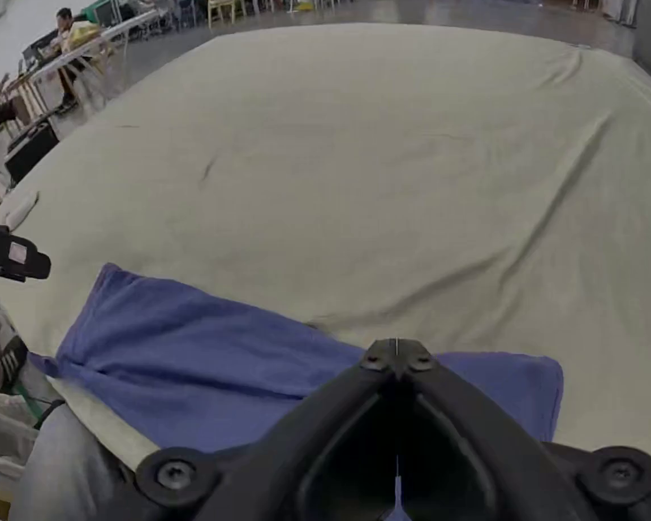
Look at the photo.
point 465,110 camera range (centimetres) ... 54
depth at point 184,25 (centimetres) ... 472
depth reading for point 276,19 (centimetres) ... 382
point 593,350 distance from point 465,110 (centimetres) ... 50
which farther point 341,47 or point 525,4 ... point 525,4
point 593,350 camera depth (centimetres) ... 24
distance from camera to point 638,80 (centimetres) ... 54
